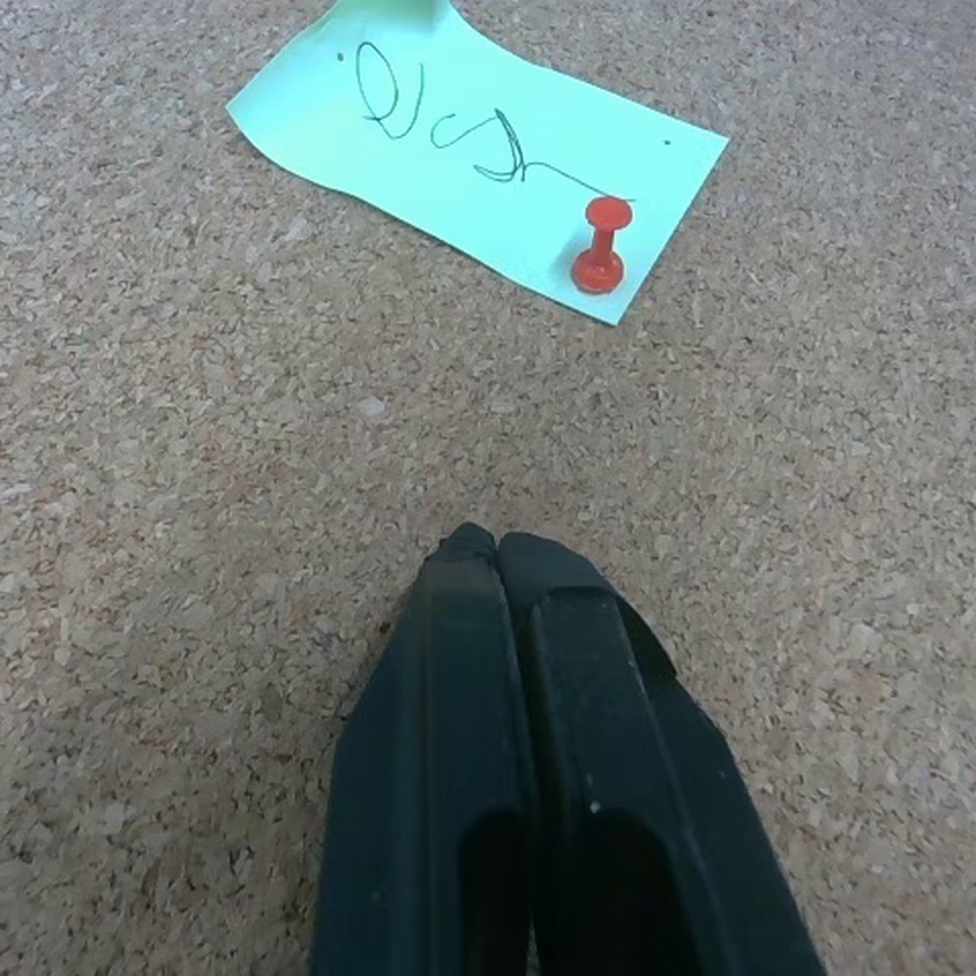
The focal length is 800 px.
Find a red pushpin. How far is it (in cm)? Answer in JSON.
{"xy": [602, 245], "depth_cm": 12.2}
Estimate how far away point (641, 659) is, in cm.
7.3
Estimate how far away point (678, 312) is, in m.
0.127
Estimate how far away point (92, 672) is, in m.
0.096
